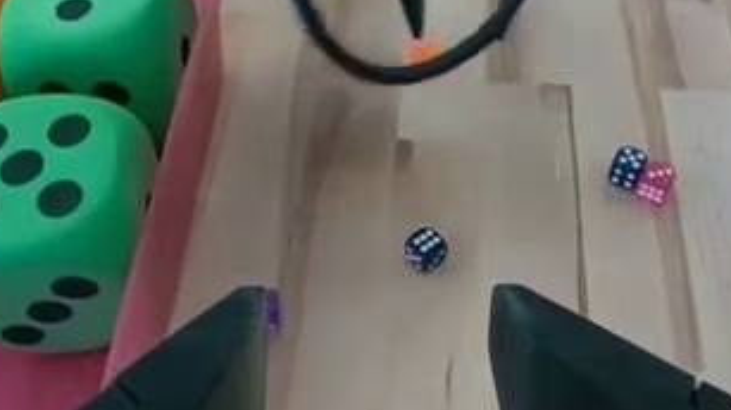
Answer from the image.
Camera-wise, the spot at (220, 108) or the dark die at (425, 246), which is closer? dark die at (425, 246)
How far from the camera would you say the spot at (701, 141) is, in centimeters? 38.0
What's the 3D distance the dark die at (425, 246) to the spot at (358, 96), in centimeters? 10.8
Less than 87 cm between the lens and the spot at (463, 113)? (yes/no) Yes
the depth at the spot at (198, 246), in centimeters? 35.4
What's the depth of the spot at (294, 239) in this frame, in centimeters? 35.5
